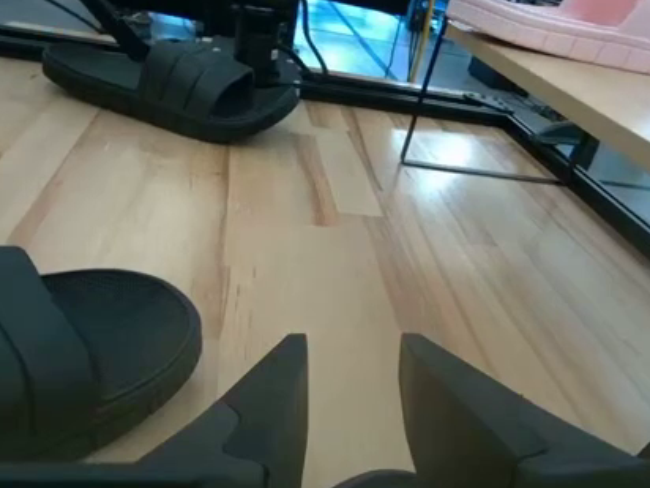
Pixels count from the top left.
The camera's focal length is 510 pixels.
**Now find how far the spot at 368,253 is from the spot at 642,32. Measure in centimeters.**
~26.7 cm

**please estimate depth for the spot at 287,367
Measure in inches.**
~3.3 in

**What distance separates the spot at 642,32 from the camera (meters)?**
~0.394 m

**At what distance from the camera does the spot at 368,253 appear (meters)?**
~0.394 m

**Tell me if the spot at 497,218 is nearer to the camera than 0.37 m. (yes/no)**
No

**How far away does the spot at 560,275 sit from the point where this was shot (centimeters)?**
~42.3 cm

